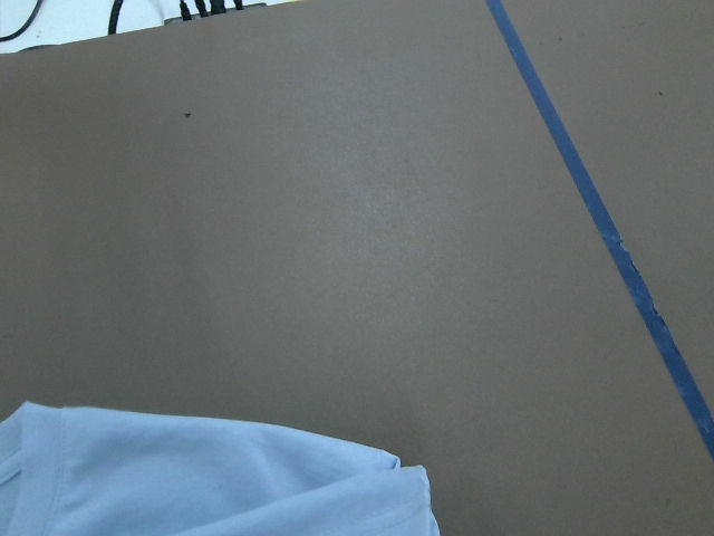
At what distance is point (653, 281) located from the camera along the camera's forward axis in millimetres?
276

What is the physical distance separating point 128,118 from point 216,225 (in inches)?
3.75

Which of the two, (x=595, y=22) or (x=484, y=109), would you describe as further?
(x=595, y=22)

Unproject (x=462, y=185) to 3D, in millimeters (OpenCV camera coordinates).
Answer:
(60, -47, 299)

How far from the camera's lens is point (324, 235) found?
285mm

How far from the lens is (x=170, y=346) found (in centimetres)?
25.9

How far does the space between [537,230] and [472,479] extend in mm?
137

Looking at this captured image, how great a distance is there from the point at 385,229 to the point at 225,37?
0.578 ft

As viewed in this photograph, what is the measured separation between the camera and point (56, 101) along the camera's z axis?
320 mm

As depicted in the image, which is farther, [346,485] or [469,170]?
[469,170]

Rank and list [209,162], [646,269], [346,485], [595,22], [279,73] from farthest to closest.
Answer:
[595,22]
[279,73]
[209,162]
[646,269]
[346,485]

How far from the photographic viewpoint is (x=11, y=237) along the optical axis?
0.282m

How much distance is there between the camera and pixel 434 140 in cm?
31.1

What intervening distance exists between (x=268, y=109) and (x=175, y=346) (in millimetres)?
154

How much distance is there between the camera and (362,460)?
23.6 centimetres

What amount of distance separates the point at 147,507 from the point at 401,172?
0.214 meters

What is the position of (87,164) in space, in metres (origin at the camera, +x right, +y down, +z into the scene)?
(-0.158, -0.059, 0.301)

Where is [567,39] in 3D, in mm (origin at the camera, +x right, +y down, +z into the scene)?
(140, -152, 346)

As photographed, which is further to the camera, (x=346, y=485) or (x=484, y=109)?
(x=484, y=109)

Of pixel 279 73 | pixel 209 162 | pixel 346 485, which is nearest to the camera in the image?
pixel 346 485

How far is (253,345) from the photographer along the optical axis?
0.259 metres

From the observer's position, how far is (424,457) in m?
0.240

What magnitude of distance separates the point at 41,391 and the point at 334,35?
272 mm
